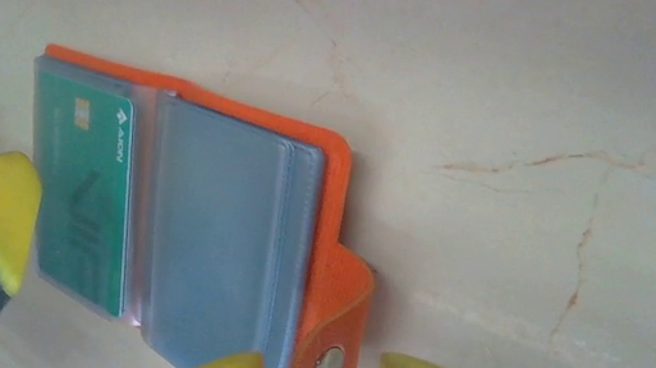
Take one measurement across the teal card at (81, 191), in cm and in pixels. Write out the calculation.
Real size ≈ 9.1 cm
Endpoints: (79, 296), (85, 69)
Apparent size = √((85 − 79)² + (296 − 69)²) = 227 px
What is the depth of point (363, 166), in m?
0.141
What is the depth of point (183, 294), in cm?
17.0
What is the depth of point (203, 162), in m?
0.154
